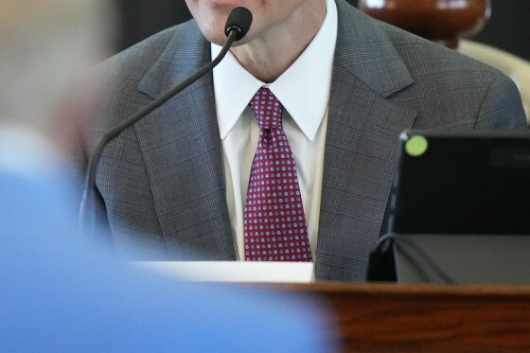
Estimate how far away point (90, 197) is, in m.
5.127
